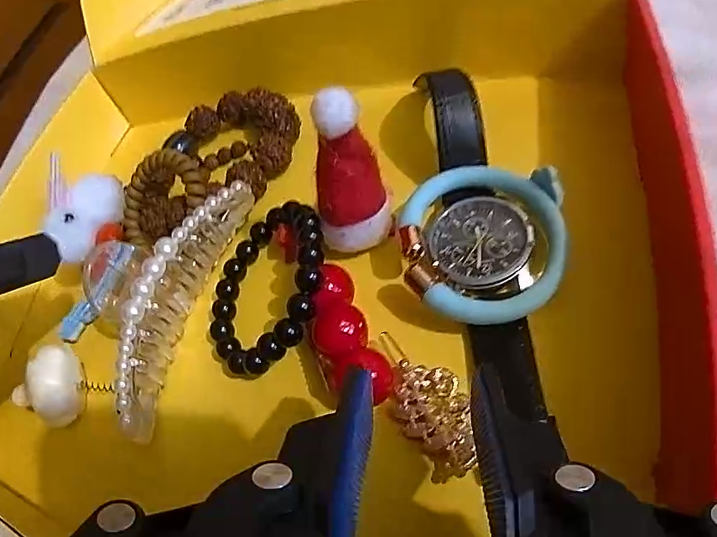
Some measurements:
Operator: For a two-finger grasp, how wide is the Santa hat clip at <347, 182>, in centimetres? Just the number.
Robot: 2.1
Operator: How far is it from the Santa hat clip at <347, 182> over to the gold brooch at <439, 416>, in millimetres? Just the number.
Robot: 80
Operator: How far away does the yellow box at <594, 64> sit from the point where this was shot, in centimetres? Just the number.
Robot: 22.7
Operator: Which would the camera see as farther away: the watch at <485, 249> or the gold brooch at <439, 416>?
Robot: watch
